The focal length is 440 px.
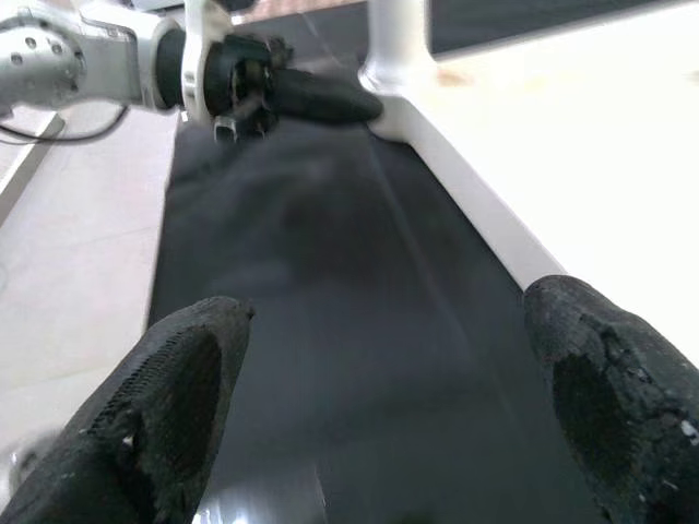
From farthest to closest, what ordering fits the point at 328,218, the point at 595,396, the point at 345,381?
the point at 328,218
the point at 345,381
the point at 595,396

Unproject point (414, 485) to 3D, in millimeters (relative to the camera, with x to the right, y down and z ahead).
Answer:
(27, 97, 187)

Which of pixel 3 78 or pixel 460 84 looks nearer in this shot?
pixel 3 78

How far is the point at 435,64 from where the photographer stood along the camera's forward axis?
1.128 feet

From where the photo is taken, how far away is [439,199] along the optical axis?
0.309 metres

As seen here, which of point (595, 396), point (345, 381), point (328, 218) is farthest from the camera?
point (328, 218)

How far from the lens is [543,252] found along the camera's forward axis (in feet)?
0.727

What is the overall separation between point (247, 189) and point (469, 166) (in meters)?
0.176

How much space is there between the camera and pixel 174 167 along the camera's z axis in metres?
0.392

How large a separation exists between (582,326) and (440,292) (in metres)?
0.179

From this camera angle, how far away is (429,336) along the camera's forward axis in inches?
9.26

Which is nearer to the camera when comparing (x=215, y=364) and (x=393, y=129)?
(x=215, y=364)

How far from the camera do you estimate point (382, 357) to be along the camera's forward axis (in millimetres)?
232

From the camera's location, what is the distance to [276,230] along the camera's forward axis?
31.6 cm

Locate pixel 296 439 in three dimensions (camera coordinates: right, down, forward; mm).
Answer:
(-26, 87, 210)

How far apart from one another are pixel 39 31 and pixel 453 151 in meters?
0.250

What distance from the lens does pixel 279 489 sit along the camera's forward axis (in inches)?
7.71

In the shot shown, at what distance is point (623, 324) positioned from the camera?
7.1 centimetres

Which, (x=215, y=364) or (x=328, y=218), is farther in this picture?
(x=328, y=218)

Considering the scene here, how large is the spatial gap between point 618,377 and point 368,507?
0.494ft

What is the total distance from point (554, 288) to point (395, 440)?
0.138 metres

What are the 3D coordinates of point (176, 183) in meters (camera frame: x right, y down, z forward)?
(-0.148, -0.062, 0.374)
